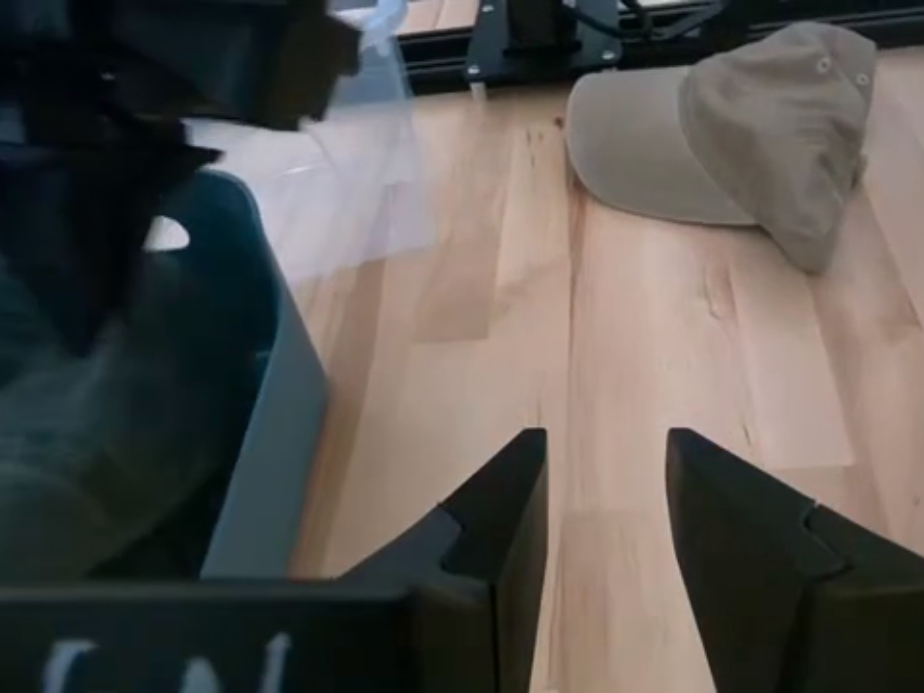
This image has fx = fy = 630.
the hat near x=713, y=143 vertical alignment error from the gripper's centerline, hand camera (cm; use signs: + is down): -4.6
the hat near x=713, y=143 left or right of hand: right
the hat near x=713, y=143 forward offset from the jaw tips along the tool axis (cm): 27.5
